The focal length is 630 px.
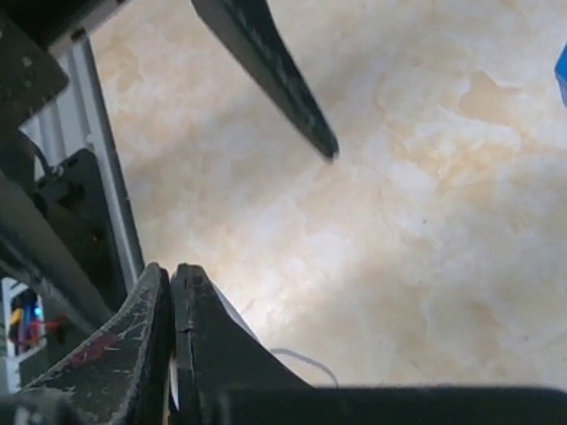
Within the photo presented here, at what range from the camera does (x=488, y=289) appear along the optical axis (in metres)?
0.33

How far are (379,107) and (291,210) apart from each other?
0.09m

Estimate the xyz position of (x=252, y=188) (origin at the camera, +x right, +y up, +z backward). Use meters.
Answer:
(-0.022, 0.016, -0.423)

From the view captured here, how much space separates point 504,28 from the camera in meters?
0.39

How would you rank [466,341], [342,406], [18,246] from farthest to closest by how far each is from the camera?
1. [466,341]
2. [18,246]
3. [342,406]

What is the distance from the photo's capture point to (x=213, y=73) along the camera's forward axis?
1.600 feet

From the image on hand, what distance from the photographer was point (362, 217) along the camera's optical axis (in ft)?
1.24

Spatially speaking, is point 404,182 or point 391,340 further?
point 404,182

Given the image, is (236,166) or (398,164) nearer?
(398,164)

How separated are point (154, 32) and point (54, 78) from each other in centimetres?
36.9

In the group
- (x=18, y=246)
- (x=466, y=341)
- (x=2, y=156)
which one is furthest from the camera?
(x=2, y=156)

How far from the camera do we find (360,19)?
0.44 metres

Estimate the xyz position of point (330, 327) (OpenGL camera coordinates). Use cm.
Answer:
(2.5, -6.4, -35.8)

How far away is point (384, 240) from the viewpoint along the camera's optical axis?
0.36 meters

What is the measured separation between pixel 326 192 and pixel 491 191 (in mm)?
95

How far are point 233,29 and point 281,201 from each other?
0.25m

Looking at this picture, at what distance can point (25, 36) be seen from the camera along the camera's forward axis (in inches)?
6.84

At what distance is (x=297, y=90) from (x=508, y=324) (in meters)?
0.20

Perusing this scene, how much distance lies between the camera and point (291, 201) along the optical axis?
1.325 ft

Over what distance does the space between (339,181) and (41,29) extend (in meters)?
0.23

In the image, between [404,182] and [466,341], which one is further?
[404,182]

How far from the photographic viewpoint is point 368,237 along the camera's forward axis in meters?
0.37

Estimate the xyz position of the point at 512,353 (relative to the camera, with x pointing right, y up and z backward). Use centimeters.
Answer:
(10.6, -6.6, -31.2)
